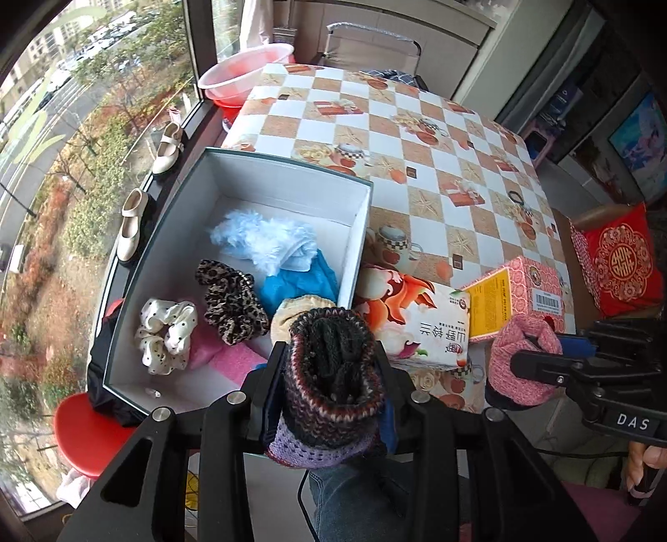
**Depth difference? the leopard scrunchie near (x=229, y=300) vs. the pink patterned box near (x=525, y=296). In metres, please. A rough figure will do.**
Roughly 0.07 m

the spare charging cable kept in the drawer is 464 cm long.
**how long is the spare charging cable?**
the spare charging cable is 464 cm long.

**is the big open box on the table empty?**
no, there are several soft items inside it.

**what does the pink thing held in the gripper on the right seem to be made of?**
it looks like knitted yarn.

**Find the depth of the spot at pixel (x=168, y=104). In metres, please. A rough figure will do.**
Roughly 1.98 m

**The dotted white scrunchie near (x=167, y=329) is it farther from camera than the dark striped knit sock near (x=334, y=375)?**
Yes

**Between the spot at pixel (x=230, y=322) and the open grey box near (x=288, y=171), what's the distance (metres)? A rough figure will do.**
Roughly 0.18 m

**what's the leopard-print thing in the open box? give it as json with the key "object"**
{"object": "scrunchie"}

